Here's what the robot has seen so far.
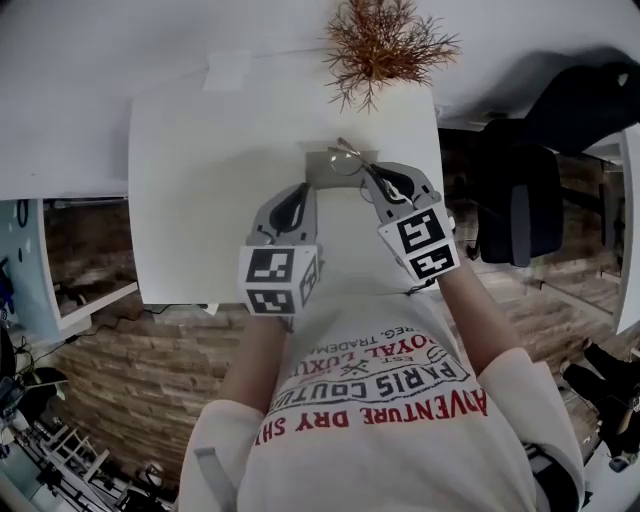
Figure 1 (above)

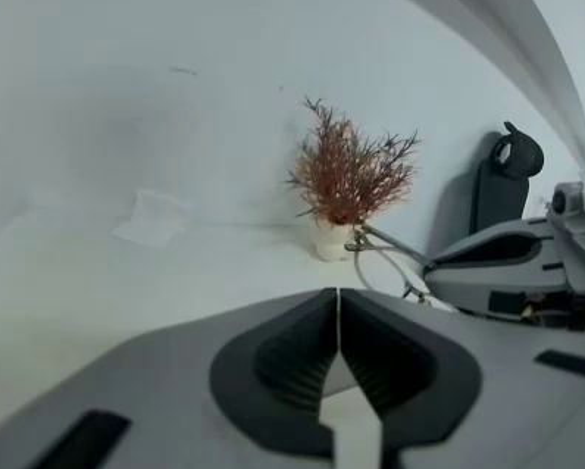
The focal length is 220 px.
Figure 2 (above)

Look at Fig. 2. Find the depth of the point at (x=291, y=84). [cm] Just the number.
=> 34.0
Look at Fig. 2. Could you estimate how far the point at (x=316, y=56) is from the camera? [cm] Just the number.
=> 31.7
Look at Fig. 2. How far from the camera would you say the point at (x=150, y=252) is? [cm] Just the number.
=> 35.2
